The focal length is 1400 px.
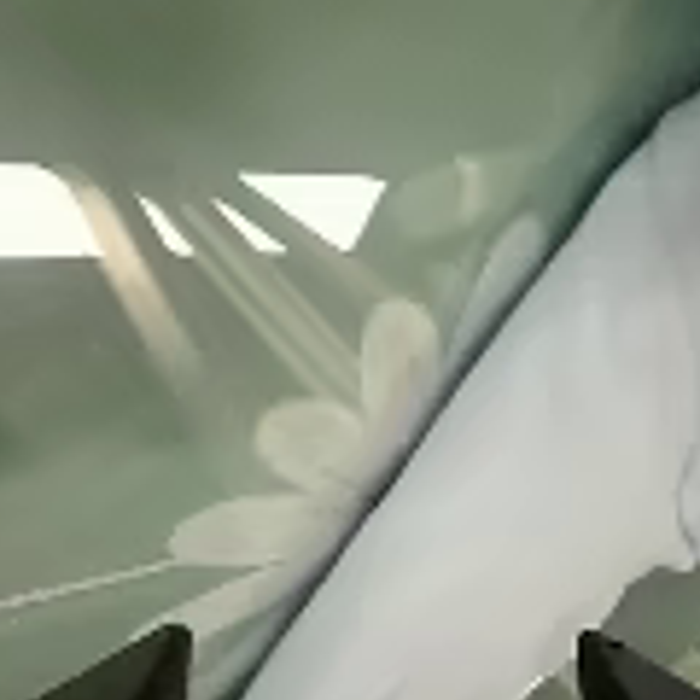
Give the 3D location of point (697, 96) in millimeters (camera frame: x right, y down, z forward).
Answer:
(51, -37, 207)

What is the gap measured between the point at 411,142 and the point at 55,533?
0.222 feet

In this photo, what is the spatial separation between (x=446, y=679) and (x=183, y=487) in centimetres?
13.3

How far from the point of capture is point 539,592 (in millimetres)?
303

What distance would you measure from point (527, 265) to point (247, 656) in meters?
0.083

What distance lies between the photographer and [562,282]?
0.219 meters

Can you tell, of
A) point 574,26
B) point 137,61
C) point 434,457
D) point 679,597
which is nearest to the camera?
point 137,61

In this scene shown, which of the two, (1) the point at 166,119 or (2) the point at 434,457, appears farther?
(2) the point at 434,457

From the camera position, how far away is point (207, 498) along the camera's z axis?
19.8 centimetres

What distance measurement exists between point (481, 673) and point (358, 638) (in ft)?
0.213

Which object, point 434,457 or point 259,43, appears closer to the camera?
point 259,43

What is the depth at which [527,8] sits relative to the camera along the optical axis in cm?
17.3

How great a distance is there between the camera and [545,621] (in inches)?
12.54

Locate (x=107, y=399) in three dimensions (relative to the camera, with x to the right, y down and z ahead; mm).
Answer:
(-29, 6, 171)

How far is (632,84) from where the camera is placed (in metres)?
0.196

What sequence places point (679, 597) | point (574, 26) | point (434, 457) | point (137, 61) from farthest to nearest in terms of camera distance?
point (679, 597) > point (434, 457) > point (574, 26) > point (137, 61)

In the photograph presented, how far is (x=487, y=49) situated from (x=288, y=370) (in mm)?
49

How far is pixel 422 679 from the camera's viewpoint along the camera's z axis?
0.973ft

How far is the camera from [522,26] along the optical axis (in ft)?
0.572

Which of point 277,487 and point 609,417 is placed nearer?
point 277,487

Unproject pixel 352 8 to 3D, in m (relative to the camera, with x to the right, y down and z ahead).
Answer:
(0.000, -0.037, 0.156)

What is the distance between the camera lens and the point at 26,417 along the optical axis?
164 mm

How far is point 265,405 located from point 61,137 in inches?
2.34
